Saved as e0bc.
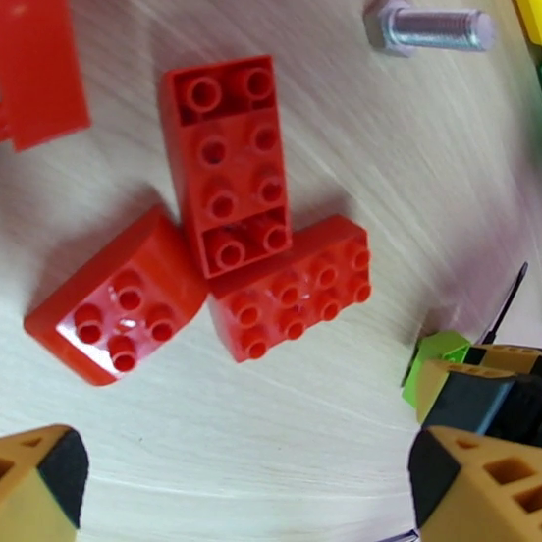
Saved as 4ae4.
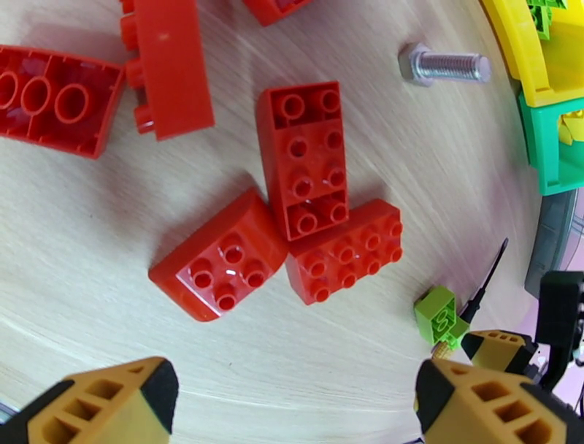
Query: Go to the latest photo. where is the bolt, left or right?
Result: right
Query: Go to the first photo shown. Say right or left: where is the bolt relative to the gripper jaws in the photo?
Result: right
